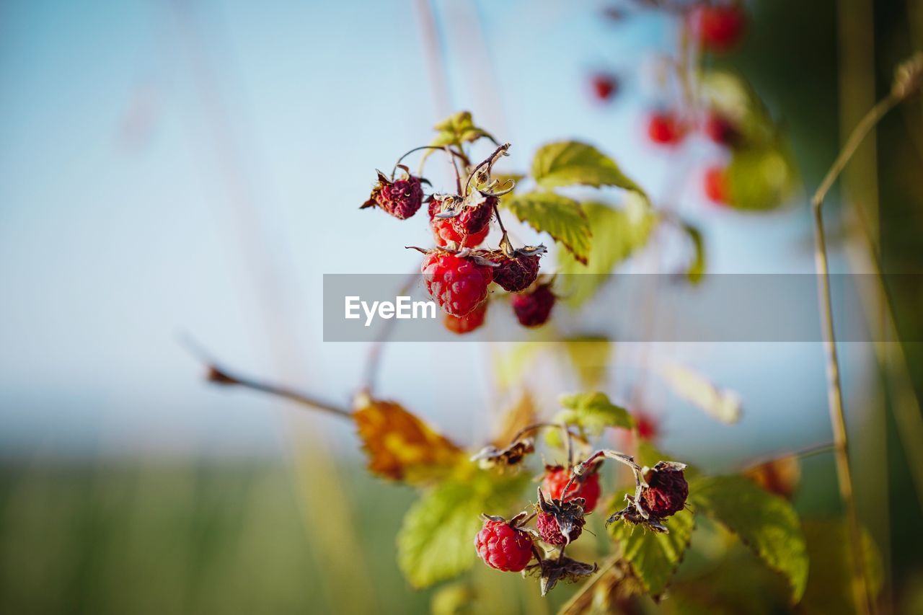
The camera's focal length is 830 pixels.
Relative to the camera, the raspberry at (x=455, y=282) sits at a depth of 6.6 in.
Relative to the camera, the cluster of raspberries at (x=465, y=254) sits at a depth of 6.6 in.
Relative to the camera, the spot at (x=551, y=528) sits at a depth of 6.4 in.
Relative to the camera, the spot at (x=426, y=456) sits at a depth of 9.6 in.
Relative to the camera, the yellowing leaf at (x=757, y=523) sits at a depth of 7.6 in.
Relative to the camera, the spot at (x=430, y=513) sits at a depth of 9.2 in.
